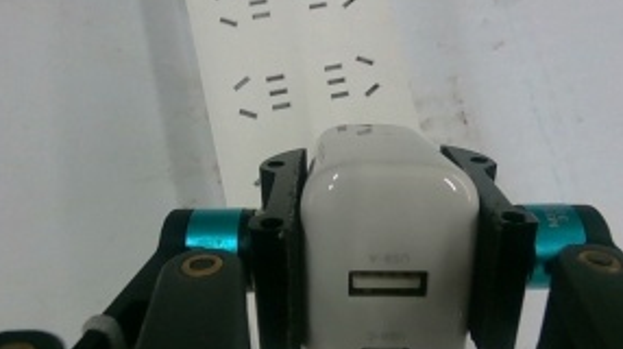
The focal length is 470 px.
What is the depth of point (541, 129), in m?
0.235
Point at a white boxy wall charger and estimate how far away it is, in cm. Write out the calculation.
Location: (391, 203)
Edge pixels: (308, 274), (469, 274)
Apparent size = 469 - 308 = 161 px
True size ≈ 3.2 cm
Depth = focal length · true size / apparent size = 470 · 3.2 / 161 = 9.3 cm
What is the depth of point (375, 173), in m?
0.087
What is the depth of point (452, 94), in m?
0.235
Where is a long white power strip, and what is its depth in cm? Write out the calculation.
Location: (292, 18)
Edge pixels: (204, 83), (396, 43)
Apparent size = √((396 - 204)² + (83 - 43)²) = 196 px
True size ≈ 8.3 cm
Depth = focal length · true size / apparent size = 470 · 8.3 / 196 = 19.9 cm
